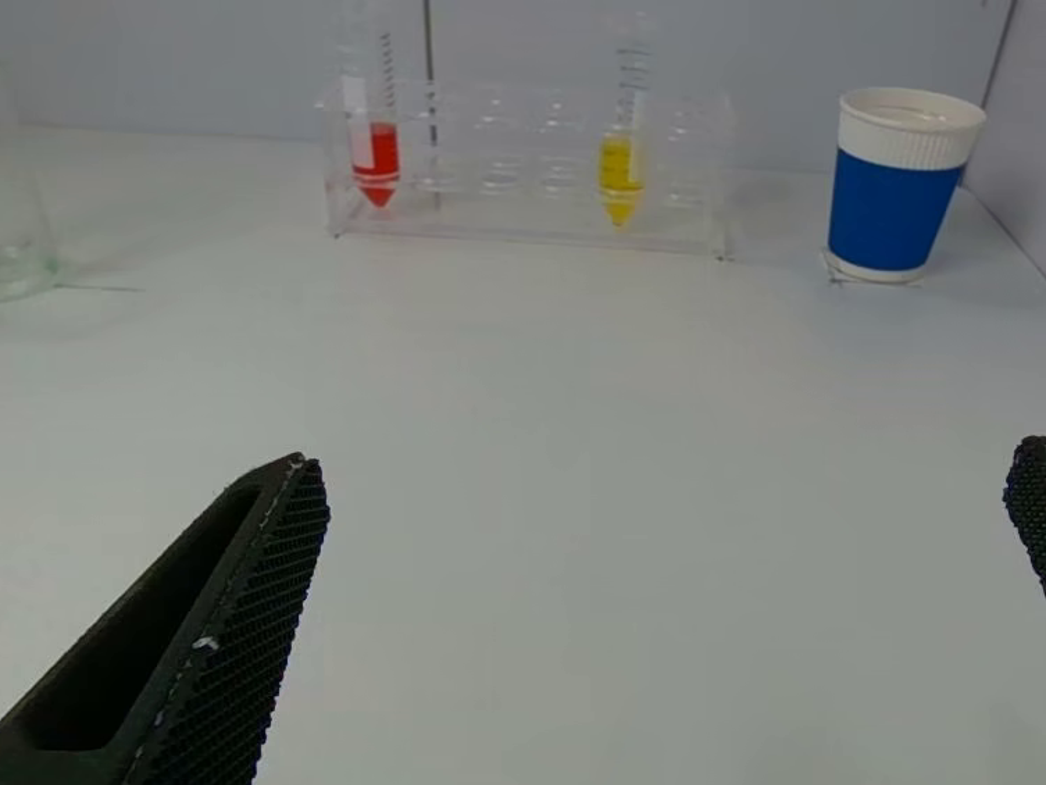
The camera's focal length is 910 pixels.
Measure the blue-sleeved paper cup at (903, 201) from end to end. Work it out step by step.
Physical size: about 11.0 cm
Opposite edges: (896, 280), (915, 90)
Apparent size = sqrt((915 - 896)^2 + (280 - 90)^2) = 191 px
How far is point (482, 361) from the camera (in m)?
0.422
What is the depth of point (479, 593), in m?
0.300
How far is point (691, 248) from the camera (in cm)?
54.0
